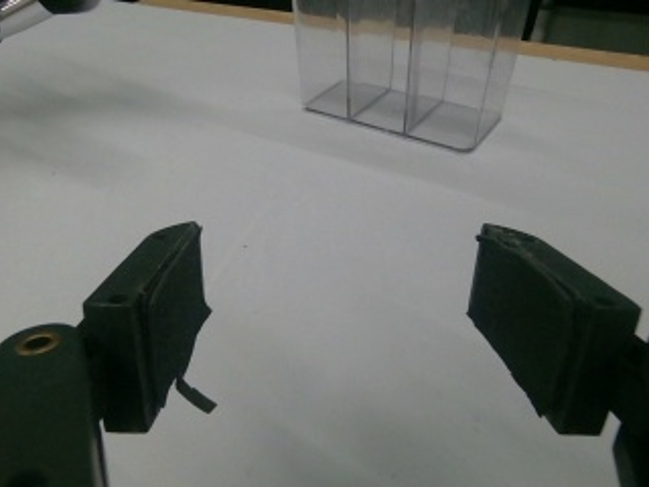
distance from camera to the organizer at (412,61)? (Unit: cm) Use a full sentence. Measured from the camera, the organizer at (412,61) is 24.7 centimetres away.
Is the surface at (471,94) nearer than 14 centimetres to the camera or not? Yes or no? No.
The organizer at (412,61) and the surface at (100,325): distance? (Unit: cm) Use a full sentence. Measured in 3D, the distance from the organizer at (412,61) to the surface at (100,325) is 22.9 centimetres.
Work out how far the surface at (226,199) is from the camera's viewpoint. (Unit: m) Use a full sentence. The depth of the surface at (226,199) is 0.245 metres.
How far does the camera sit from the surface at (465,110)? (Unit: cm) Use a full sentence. In camera coordinates, the surface at (465,110) has a depth of 24.8 centimetres.
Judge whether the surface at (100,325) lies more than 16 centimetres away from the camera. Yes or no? No.
